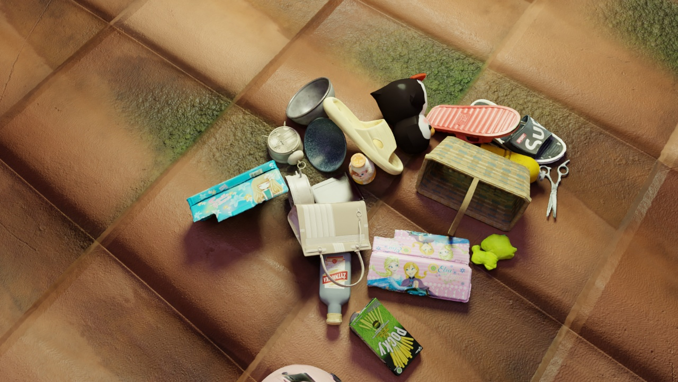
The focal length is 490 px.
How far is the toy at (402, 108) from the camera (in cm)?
122.3
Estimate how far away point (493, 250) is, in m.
1.108
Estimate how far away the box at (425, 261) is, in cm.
111.3
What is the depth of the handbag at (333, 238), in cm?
109.4
